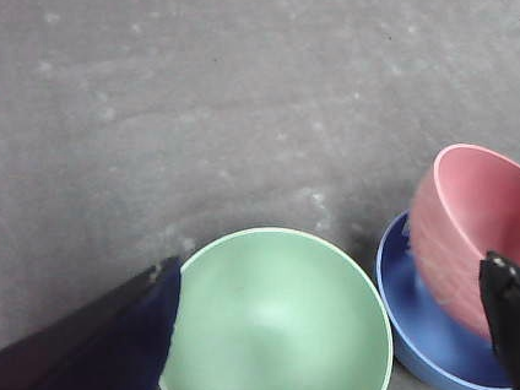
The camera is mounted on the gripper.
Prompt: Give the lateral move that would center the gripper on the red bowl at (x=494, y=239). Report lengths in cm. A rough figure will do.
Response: I'd say 13 centimeters to the right.

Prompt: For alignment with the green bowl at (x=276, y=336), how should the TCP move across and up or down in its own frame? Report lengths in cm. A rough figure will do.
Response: Go 4 centimeters to the left and 20 centimeters down.

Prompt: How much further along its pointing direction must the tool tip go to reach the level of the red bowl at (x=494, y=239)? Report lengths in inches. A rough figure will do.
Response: Still 11 inches.

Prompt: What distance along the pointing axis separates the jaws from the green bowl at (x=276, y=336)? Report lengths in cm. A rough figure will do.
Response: Approx. 23 centimeters.

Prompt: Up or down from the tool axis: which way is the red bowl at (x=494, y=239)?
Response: For pointing at the red bowl at (x=494, y=239), the required vertical shift in the gripper's own frame is down.

